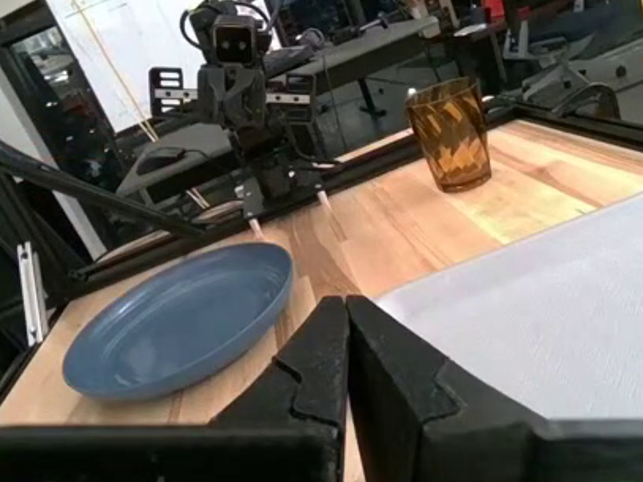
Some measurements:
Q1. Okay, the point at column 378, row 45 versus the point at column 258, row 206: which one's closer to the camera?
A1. The point at column 258, row 206.

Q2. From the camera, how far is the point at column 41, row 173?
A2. Approximately 68.9 cm.

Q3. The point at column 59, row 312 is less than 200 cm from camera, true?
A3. Yes.

